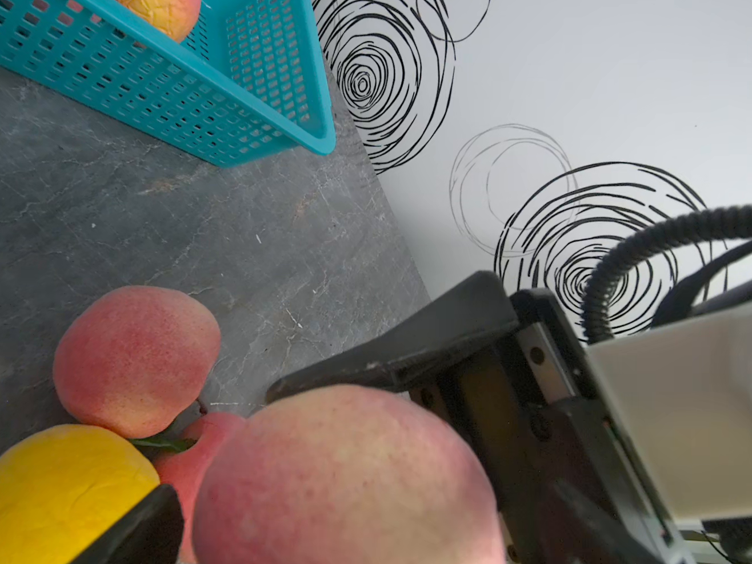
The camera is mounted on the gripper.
> Is the turquoise basket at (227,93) to the gripper's left or to its right?
Left
> Distance from the jaw tips to the turquoise basket along the approach axis? A rough figure will do.
Roughly 205 mm
> How much up-down offset separates the turquoise basket from the TCP's approach line in the tool frame? A rough figure will do.
Up by 78 mm
